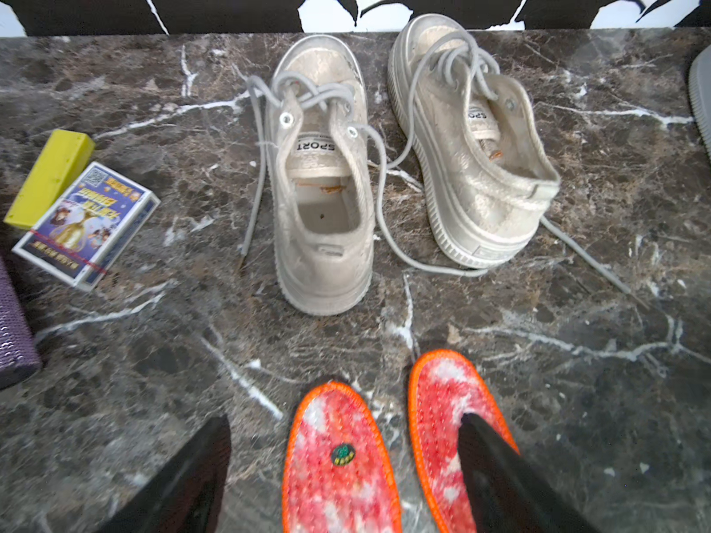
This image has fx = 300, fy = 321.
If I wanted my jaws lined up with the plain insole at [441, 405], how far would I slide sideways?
Right by 0.076 meters.

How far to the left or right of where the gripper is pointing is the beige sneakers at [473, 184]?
Right by 0.099 meters.

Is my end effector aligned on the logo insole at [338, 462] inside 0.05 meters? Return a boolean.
False

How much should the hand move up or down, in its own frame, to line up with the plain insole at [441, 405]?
Down by 0.104 meters.

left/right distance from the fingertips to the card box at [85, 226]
Left by 0.202 meters.

